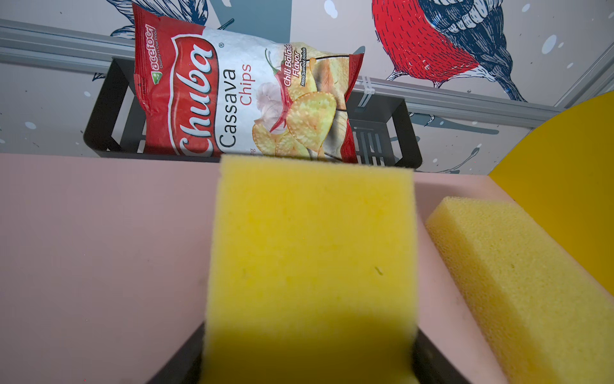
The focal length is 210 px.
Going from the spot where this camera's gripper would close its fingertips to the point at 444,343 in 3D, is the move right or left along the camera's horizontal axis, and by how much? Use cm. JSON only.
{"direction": "right", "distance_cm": 7.5}

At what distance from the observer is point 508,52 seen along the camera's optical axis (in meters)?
0.377

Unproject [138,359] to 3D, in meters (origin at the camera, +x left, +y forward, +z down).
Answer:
(0.068, 0.088, 0.066)

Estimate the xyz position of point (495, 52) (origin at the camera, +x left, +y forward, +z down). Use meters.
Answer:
(-0.329, 0.374, -0.218)

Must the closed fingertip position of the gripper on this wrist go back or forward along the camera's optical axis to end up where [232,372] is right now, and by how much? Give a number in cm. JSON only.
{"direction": "back", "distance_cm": 3.4}

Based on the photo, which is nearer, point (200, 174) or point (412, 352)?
point (412, 352)

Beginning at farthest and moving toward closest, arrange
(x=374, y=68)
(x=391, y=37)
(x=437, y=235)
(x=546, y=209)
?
(x=374, y=68)
(x=391, y=37)
(x=546, y=209)
(x=437, y=235)

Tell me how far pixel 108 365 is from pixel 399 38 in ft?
1.481

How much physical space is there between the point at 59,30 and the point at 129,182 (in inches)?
11.85

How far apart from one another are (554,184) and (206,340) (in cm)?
28.1

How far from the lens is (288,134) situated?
0.894 feet

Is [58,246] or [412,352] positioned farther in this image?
[58,246]

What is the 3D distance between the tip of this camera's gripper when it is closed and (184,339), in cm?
5.4

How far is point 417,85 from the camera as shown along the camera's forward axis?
363 millimetres

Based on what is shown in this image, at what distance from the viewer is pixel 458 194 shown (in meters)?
0.206

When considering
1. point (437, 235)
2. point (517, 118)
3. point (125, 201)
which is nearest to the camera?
point (125, 201)

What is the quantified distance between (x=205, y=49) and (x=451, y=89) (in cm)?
42.5

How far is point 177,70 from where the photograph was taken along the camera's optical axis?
23.9 cm

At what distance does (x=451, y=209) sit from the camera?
149 millimetres

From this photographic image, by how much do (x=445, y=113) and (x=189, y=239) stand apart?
17.32 inches

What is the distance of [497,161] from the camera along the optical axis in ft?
1.797

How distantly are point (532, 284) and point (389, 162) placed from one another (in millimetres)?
260

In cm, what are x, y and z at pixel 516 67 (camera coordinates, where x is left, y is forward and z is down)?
(-38.7, 39.5, -20.5)

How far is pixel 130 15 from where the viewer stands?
28.4 cm

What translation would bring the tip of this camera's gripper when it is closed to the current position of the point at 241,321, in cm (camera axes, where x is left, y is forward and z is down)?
(1.7, -3.4, -1.6)

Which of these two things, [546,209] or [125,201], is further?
[546,209]

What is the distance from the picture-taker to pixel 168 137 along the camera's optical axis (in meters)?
0.250
